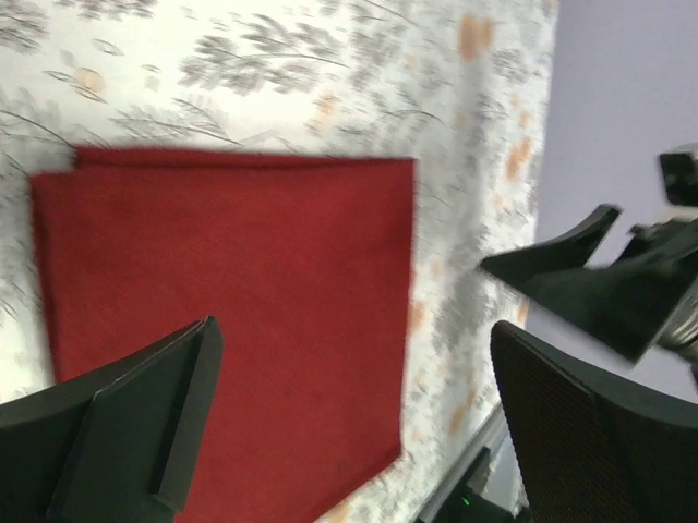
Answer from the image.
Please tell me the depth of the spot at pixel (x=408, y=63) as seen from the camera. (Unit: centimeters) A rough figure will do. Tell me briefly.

Estimated at 33 cm.

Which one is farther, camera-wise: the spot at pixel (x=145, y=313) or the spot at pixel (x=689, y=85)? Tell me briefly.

The spot at pixel (x=689, y=85).

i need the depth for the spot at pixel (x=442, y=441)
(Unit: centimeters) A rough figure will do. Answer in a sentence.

I'd say 52 cm.

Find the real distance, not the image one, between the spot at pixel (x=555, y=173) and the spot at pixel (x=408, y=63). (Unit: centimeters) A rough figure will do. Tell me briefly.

Close to 43 cm.

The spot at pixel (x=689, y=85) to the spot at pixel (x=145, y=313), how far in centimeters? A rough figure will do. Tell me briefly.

Somewhere around 65 cm.

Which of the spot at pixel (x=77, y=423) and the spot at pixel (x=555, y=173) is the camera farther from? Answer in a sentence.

That would be the spot at pixel (x=555, y=173).

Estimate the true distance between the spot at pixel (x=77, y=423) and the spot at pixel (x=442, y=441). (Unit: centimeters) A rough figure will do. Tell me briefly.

Around 50 cm.

